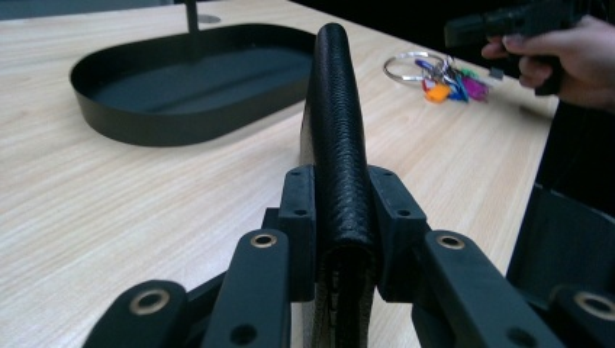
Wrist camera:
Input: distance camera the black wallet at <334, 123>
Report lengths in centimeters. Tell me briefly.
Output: Measured from the camera, the black wallet at <334, 123> is 12.3 centimeters away.
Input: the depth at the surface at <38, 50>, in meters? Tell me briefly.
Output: The surface at <38, 50> appears at a camera distance of 0.348 meters.
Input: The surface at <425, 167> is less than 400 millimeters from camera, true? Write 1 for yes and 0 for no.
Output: 1
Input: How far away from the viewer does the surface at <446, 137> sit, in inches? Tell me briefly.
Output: The surface at <446, 137> is at a depth of 13.0 inches.
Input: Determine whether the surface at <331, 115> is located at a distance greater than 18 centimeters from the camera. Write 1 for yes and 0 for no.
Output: 0
